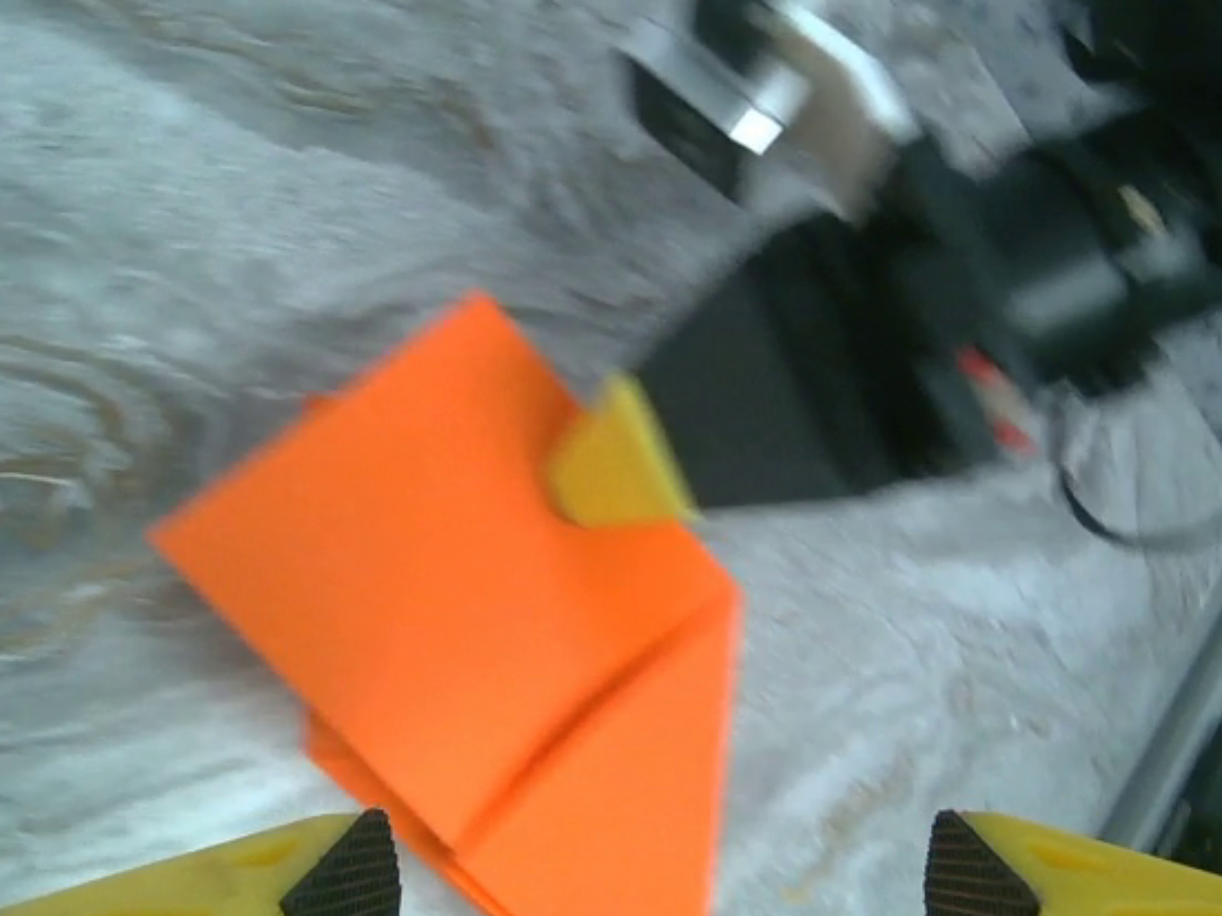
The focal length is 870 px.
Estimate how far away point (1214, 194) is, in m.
0.179
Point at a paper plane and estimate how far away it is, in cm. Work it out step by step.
Position in the image: (513, 675)
Edges: (306, 414), (708, 887)
Apparent size = sqrt((708 - 306)^2 + (887 - 414)^2) = 621 px
Actual size: about 15.0 cm
Distance from the camera = focal length * actual size / apparent size = 870 * 15.0 / 621 = 21.0 cm
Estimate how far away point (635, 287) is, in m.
0.315
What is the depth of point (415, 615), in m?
0.195
